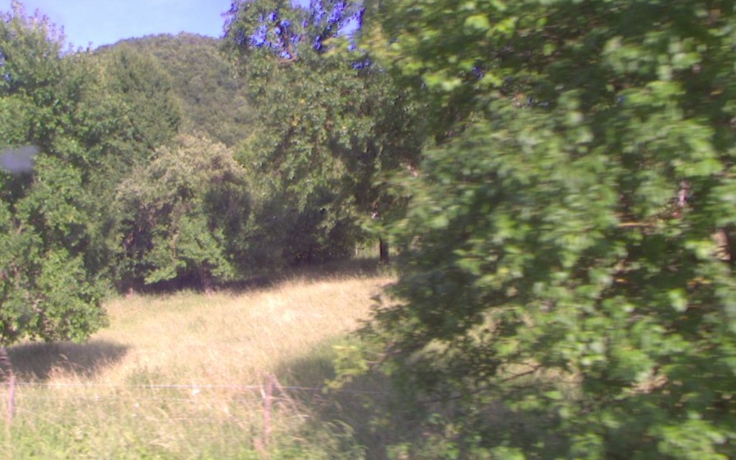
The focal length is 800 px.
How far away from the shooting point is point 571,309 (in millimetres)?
4197

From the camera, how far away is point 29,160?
15099 millimetres

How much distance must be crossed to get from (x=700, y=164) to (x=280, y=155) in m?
23.5

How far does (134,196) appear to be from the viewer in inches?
1437

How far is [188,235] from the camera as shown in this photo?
36045 millimetres

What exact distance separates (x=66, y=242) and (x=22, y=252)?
3.49 meters

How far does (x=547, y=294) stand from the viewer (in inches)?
163

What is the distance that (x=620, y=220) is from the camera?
3.74 meters

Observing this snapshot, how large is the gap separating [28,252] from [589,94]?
36.6 feet

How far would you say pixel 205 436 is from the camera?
25.0 feet

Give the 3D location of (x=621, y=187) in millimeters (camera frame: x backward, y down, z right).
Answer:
(-4142, -176, 1163)

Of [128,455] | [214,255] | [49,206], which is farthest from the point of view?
[214,255]

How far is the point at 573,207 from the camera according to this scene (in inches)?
155

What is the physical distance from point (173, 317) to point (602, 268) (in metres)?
27.3

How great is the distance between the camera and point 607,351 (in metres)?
4.45

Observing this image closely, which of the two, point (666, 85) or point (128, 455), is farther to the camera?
point (128, 455)

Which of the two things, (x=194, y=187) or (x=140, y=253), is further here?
(x=140, y=253)

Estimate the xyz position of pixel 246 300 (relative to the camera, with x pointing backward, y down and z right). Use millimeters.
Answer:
(-31813, 2673, -4828)

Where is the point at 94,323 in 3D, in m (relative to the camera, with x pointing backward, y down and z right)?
(-13.99, 1.60, -4.96)

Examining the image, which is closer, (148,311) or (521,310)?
(521,310)

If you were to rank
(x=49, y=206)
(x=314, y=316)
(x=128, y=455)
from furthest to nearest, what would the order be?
1. (x=314, y=316)
2. (x=49, y=206)
3. (x=128, y=455)

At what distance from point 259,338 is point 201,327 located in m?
6.06

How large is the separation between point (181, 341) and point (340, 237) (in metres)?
25.6
